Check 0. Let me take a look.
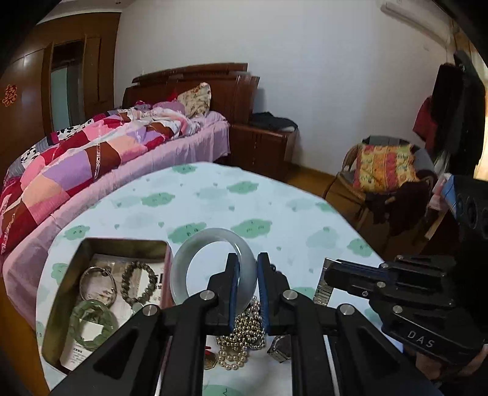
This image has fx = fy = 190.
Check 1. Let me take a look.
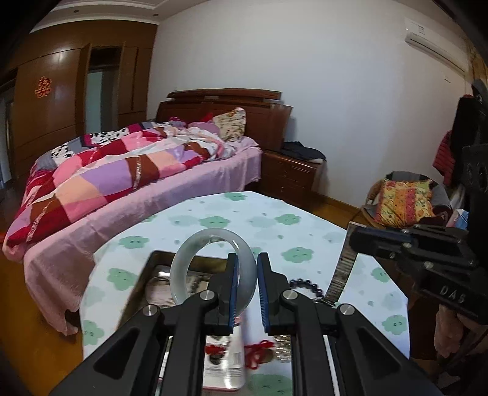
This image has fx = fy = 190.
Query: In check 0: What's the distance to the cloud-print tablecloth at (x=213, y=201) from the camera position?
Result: 14.4 inches
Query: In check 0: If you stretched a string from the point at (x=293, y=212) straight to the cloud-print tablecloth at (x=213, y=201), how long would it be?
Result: 6.2 inches
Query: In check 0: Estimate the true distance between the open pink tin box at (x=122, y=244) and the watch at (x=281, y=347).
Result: 9.2 inches
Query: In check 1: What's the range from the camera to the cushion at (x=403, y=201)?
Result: 33.5 inches
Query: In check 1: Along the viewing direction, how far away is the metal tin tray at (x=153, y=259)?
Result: 10.9 inches
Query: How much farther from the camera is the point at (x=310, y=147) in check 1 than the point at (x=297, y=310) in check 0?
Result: 67.7 inches
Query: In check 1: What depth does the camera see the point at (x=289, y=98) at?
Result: 65.5 inches
